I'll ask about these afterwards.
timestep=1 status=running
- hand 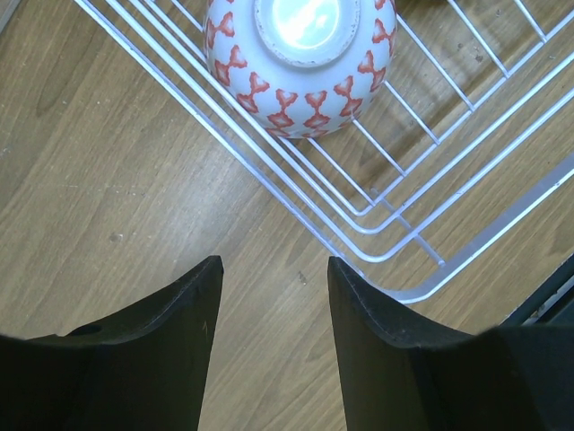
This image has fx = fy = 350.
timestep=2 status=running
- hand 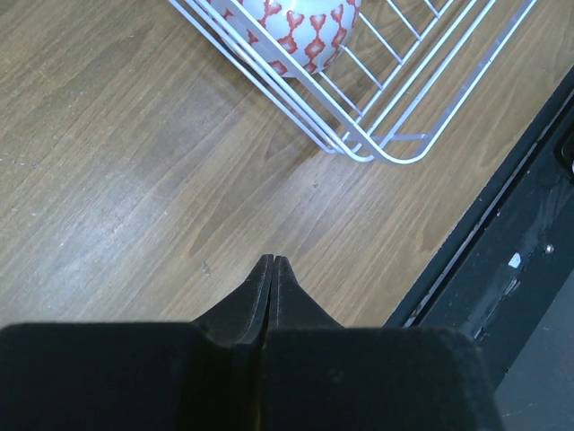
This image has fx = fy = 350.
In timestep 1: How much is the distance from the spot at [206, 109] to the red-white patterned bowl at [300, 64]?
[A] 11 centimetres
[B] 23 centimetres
[A]
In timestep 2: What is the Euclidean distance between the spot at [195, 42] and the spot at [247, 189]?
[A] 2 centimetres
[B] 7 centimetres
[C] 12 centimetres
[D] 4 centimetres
[C]
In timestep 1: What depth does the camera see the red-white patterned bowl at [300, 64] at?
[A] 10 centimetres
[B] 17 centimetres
[B]
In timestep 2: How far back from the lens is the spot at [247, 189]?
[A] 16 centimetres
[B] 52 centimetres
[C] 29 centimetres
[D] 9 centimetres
[C]
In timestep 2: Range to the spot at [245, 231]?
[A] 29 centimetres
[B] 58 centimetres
[A]
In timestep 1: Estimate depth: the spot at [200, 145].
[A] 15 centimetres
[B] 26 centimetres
[B]
